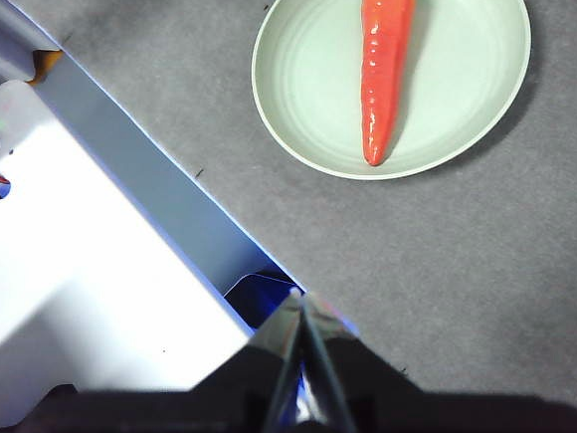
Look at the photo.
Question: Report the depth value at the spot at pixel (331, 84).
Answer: 35.2 centimeters

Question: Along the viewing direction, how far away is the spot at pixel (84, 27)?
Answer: 44.7 centimeters

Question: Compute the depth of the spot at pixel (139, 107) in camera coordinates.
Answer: 40.4 centimeters

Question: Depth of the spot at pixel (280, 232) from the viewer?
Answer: 33.7 centimeters

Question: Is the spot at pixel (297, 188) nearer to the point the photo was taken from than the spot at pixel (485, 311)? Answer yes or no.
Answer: No

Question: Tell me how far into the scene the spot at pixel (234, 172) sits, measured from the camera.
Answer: 36.1 centimeters

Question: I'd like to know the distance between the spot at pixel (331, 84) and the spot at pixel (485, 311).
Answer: 20.0 centimeters

